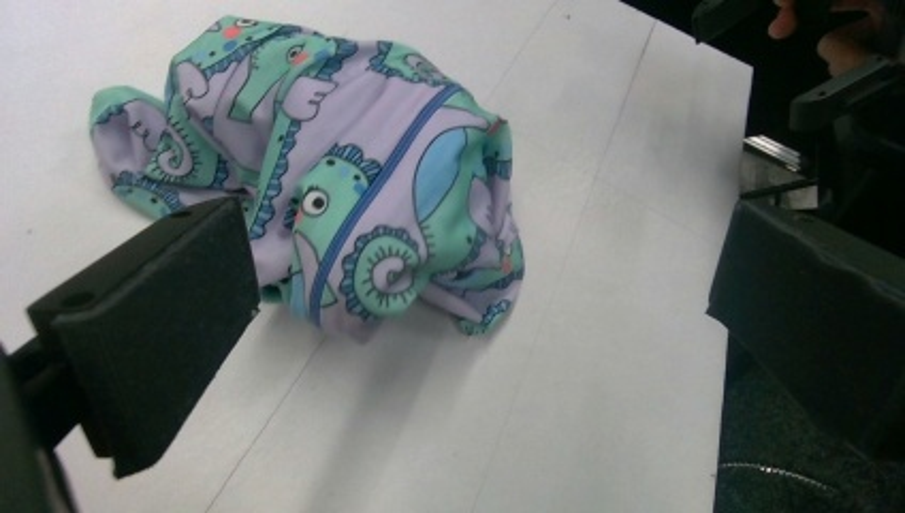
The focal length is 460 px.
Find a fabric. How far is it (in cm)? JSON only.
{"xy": [310, 122], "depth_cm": 17.1}
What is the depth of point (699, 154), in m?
0.361
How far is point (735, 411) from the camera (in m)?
0.253
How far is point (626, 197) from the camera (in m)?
0.313
